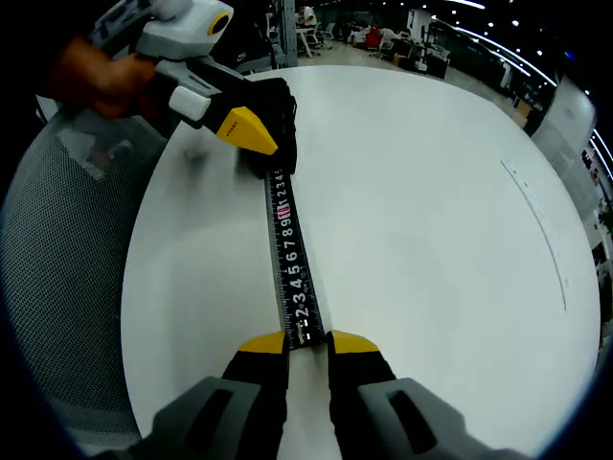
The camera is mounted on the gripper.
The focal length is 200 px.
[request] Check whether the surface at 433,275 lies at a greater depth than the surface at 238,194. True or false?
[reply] false
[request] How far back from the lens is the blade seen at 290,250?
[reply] 14.6 centimeters
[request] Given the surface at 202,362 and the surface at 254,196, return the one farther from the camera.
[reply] the surface at 254,196
